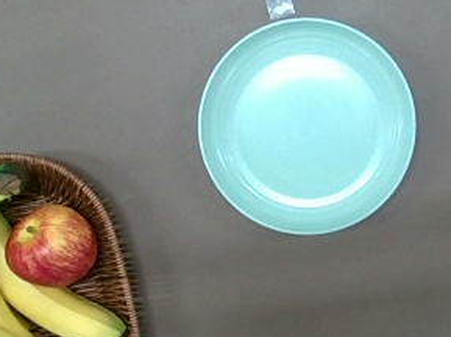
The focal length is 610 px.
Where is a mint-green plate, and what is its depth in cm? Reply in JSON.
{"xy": [306, 114], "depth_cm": 56.8}
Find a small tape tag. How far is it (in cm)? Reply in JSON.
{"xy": [280, 2], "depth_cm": 56.2}
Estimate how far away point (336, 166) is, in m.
0.570
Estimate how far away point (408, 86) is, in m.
0.562
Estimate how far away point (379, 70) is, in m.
0.550
